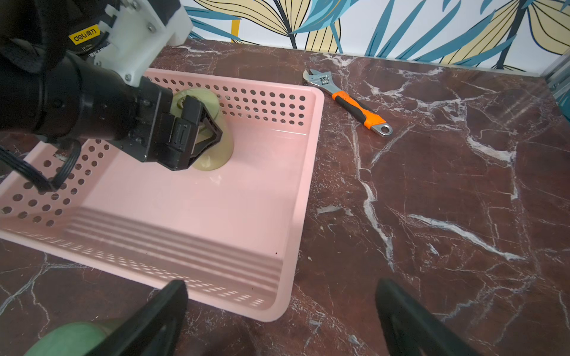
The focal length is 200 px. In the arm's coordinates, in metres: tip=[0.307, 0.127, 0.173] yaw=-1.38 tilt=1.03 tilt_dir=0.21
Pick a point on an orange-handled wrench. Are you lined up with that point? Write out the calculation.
Orange-handled wrench: at (354, 105)
Going straight down, the gripper lands at: (284, 298)
Gap right in the picture ≈ 0.124 m
Gap up in the picture ≈ 0.278 m
Picture right, in the arm's axes = (cos(yaw), sin(yaw)) = (cos(-1.38), sin(-1.38)) = (0.190, -0.982)
Picture up, in the arm's axes = (-sin(yaw), cos(yaw)) = (0.982, 0.190)
Move = gap right · picture right + gap up · picture up = 0.124 · (0.190, -0.982) + 0.278 · (0.982, 0.190) = (0.297, -0.069) m
Goal = tip + move = (0.307, 0.127) + (0.297, -0.069) = (0.604, 0.058) m
Length of the move = √(0.297² + (-0.069)²) = 0.305 m
Lined up (within 0.02 m)? 0.305 ≥ 0.02, so no
